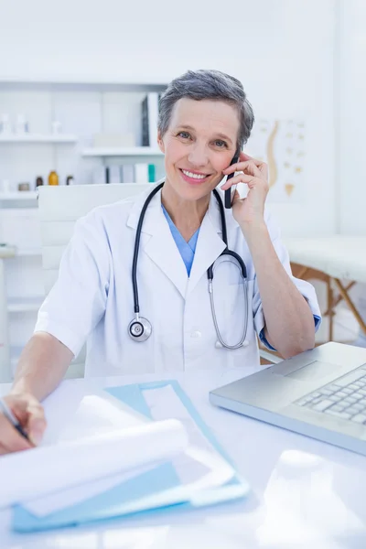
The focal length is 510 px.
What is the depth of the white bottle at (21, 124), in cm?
309.4
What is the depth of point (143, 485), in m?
0.496
